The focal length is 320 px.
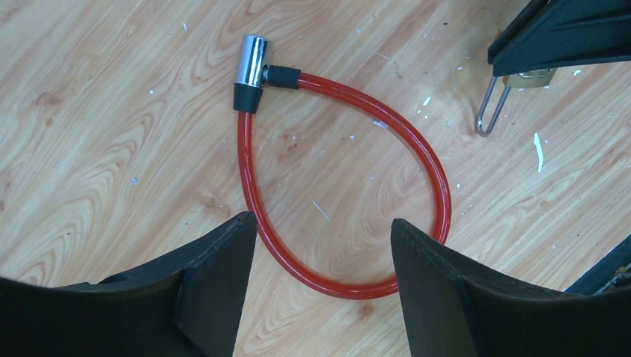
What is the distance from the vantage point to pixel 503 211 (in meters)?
0.281

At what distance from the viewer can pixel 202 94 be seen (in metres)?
0.288

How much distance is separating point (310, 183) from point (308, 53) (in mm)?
112

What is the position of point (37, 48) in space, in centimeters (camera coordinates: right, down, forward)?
(-24.9, -11.7, 29.3)

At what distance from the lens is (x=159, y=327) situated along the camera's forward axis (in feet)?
0.223

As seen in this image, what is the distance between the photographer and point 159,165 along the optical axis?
0.978 feet

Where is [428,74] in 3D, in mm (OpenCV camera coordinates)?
(96, -88, 273)

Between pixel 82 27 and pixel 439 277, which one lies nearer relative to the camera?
pixel 439 277

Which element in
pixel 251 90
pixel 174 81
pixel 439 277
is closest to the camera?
pixel 439 277

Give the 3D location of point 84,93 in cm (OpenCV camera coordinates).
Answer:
(-20.9, -7.8, 29.5)

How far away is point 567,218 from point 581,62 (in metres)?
0.149

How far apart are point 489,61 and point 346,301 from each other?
0.231 meters

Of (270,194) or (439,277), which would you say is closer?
(439,277)

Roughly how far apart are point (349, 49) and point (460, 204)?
166 millimetres

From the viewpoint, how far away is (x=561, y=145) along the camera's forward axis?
0.271 metres

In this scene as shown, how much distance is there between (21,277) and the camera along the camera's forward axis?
0.321 m

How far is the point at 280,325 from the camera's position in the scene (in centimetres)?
30.8

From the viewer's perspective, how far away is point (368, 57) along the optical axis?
0.275 metres

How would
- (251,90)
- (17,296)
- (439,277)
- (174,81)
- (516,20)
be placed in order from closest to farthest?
(17,296), (439,277), (516,20), (251,90), (174,81)

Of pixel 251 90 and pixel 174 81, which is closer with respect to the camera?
pixel 251 90

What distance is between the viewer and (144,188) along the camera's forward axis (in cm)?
30.2

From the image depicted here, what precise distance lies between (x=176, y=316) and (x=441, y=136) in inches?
10.09

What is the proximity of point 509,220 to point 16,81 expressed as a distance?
46.2 cm
